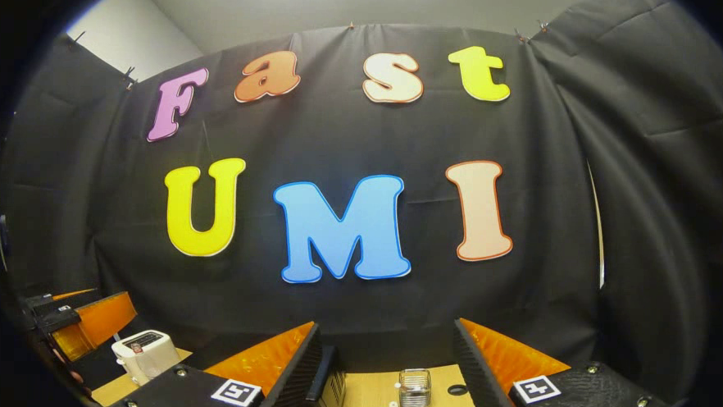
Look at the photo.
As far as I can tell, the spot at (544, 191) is 0.585 m from the camera.
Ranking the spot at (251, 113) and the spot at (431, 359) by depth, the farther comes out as the spot at (251, 113).
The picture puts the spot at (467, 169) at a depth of 0.630 m.
